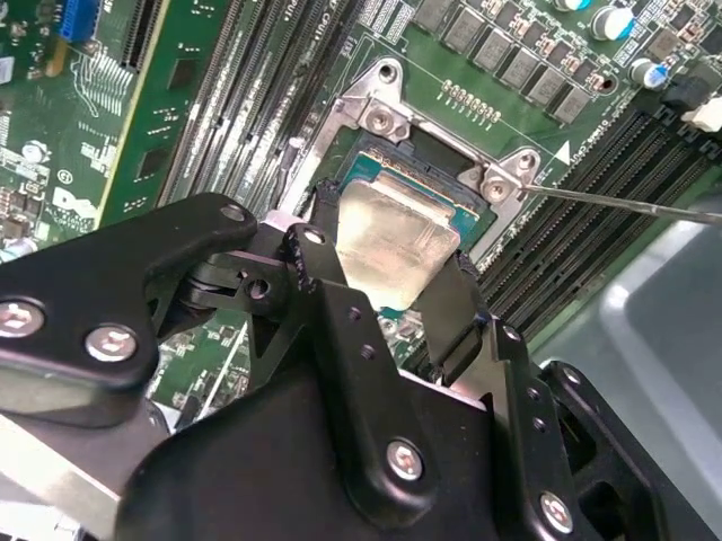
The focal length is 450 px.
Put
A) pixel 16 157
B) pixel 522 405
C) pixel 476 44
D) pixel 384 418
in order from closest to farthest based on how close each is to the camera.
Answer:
pixel 384 418
pixel 522 405
pixel 476 44
pixel 16 157

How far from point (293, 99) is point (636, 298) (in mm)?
146

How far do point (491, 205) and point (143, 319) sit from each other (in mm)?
126

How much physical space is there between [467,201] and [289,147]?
6.3 cm

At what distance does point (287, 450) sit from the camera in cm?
6.2

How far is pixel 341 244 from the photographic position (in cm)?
14.8

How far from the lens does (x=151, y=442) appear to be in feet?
0.200

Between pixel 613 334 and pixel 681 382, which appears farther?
pixel 613 334

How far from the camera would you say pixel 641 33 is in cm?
13.1

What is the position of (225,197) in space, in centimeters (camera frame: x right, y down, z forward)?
(-3.2, -1.7, 10.9)

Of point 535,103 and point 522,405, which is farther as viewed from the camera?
point 535,103

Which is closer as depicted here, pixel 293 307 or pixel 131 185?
pixel 293 307

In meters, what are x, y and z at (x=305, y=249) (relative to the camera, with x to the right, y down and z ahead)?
(-0.013, -0.004, 0.105)

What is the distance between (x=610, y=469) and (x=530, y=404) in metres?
0.022

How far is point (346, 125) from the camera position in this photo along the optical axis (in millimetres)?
146

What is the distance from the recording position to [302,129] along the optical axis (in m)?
0.148

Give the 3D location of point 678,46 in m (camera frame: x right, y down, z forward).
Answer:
(0.095, -0.066, 0.132)

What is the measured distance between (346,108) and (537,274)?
96mm

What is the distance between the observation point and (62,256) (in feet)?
0.227

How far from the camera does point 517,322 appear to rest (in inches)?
7.46

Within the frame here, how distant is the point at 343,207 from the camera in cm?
14.0

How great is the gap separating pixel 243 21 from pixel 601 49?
0.353 feet

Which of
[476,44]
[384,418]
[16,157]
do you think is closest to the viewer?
[384,418]
